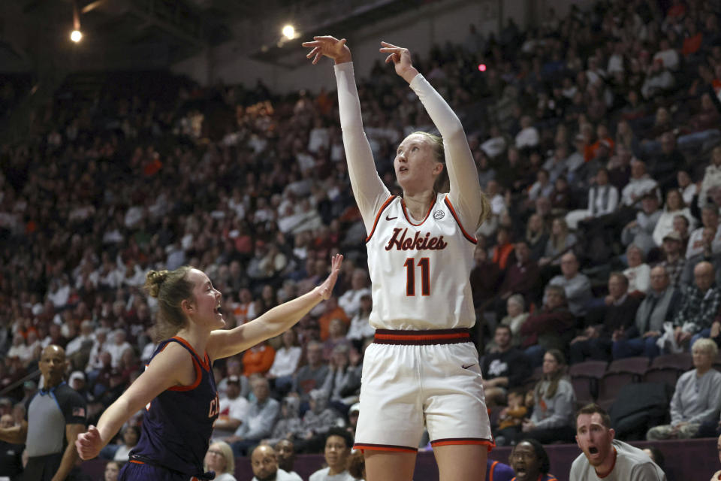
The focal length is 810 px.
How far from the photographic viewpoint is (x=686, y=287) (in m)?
7.77

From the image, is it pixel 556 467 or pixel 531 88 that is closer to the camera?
pixel 556 467

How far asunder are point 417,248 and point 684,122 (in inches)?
334

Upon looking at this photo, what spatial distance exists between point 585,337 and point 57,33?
1756cm

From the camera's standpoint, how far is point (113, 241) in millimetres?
16578

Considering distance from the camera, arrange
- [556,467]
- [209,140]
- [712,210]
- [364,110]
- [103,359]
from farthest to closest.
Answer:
[209,140]
[364,110]
[103,359]
[712,210]
[556,467]

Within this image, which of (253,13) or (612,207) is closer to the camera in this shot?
(612,207)

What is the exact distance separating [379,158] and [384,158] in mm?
128

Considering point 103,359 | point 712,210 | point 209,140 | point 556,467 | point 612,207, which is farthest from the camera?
point 209,140

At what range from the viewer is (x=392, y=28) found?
1873 centimetres

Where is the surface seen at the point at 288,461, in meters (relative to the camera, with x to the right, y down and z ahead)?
(-0.65, 1.98, 7.33)

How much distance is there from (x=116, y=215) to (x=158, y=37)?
6738 mm

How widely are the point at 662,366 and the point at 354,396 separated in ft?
10.8

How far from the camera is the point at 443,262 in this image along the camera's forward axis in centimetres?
317

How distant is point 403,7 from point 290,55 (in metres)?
3.63

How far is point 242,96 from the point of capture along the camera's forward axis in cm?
2048

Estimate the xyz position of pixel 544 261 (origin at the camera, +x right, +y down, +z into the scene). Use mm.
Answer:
(2131, 239, 9414)

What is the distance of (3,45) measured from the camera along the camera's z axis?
2062 centimetres

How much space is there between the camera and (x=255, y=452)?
7059 mm

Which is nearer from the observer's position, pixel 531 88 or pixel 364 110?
pixel 531 88

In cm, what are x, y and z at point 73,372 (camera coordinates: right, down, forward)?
(-432, 198, 1223)

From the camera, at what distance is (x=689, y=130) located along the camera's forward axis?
33.6ft

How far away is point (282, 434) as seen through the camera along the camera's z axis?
29.0 feet
